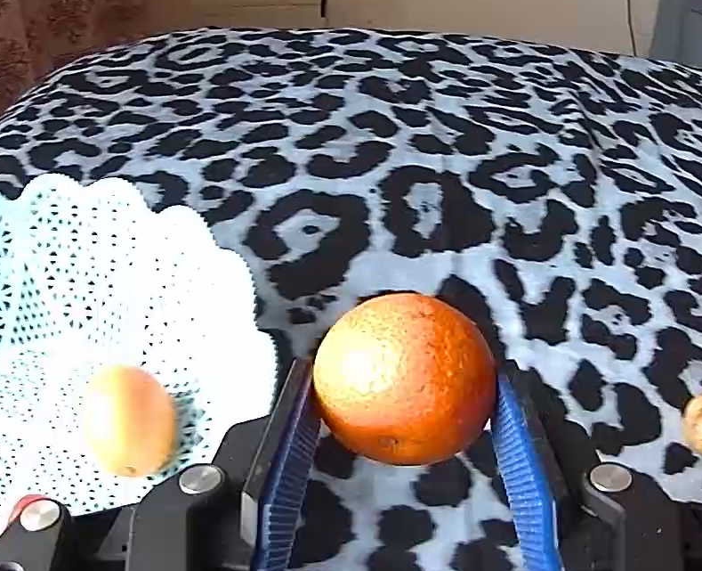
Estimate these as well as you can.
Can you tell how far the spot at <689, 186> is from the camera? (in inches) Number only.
13.5
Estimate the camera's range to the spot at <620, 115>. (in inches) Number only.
16.5
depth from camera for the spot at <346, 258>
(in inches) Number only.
11.4
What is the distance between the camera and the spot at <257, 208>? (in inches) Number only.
12.4
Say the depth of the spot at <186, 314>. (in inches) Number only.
9.1
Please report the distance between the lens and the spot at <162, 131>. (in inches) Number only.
14.6
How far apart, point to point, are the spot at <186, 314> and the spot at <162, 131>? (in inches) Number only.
7.8
